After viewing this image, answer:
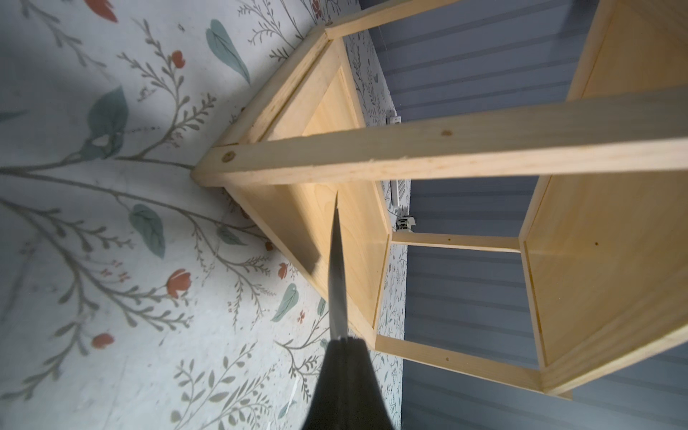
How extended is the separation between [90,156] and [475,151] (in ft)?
0.422

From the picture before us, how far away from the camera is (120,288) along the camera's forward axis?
0.094 m

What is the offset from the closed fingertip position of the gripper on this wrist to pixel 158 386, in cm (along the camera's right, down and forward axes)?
(-8.2, 2.1, 1.2)

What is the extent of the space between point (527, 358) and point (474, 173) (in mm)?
765

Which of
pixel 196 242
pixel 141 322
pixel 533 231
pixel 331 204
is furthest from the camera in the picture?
pixel 533 231

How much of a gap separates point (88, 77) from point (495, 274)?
0.798m

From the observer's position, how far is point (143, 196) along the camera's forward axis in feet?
0.332

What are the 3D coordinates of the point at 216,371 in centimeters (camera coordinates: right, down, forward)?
(-7.0, 8.2, 13.5)

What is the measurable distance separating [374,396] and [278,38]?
20.9 centimetres

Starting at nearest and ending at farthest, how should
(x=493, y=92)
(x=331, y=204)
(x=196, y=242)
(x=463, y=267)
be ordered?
(x=196, y=242) < (x=331, y=204) < (x=493, y=92) < (x=463, y=267)

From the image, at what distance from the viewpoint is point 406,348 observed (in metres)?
0.315

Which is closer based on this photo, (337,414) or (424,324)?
(337,414)

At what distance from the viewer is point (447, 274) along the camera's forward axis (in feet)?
2.332

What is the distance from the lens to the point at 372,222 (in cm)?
32.6

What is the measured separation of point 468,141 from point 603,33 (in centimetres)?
17.6

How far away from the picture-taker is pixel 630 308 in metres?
0.135

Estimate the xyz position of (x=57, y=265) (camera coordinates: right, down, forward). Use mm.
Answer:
(-94, 16, 79)

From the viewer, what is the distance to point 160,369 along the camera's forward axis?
0.108 metres

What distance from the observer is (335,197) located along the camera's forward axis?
218mm

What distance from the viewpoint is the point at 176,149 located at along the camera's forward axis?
11.3 cm

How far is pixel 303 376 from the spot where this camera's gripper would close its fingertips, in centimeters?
15.0

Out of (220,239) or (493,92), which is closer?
(220,239)

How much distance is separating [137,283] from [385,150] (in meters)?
0.111

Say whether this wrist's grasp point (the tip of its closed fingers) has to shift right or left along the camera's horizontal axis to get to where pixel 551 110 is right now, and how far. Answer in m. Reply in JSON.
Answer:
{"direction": "right", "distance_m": 0.057}

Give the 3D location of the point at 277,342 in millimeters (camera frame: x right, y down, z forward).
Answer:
(-49, 89, 181)

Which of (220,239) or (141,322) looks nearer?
(141,322)

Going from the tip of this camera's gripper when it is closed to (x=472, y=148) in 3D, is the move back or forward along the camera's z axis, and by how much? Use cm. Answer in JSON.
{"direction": "back", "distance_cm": 2.7}
